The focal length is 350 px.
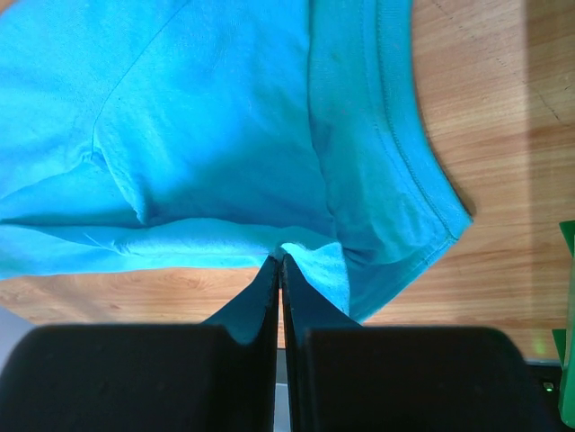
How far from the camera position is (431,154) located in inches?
7.45

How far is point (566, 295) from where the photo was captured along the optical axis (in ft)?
0.814

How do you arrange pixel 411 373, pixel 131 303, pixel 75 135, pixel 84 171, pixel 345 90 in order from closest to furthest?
pixel 411 373 → pixel 345 90 → pixel 75 135 → pixel 84 171 → pixel 131 303

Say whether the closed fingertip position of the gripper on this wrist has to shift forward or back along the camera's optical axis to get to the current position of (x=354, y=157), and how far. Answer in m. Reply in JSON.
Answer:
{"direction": "forward", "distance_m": 0.054}

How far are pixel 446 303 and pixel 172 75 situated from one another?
0.272 metres

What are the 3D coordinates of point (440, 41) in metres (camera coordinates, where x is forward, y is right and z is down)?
(0.149, 0.068, -0.075)

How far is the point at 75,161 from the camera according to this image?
0.863 feet

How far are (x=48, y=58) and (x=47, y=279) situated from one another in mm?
403

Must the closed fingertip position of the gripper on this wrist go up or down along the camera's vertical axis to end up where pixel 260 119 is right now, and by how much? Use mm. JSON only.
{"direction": "up", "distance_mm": 74}

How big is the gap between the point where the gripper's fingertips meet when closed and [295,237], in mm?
90

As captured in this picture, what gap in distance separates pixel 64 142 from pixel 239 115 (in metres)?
0.147

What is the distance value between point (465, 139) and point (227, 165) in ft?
0.469

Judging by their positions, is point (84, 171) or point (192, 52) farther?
point (84, 171)

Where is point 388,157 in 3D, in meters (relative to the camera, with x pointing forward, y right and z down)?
(0.198, 0.060, -0.032)

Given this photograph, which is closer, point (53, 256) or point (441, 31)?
point (441, 31)

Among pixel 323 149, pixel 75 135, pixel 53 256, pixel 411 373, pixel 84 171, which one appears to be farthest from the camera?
pixel 53 256

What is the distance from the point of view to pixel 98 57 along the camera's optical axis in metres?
0.191

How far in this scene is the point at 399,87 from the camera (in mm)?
167

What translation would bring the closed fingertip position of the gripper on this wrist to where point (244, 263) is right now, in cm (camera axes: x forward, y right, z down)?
(14.8, -3.2, 2.1)

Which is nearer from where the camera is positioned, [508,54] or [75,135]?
[508,54]

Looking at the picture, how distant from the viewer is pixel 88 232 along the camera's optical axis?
0.333 metres

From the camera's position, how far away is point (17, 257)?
429mm

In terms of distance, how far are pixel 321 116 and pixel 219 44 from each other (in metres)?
0.063

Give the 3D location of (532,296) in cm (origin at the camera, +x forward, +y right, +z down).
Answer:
(25.8, 18.7, 6.2)

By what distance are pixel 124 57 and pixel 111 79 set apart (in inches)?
0.77

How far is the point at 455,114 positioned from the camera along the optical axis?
0.171m

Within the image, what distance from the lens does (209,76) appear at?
18.4cm
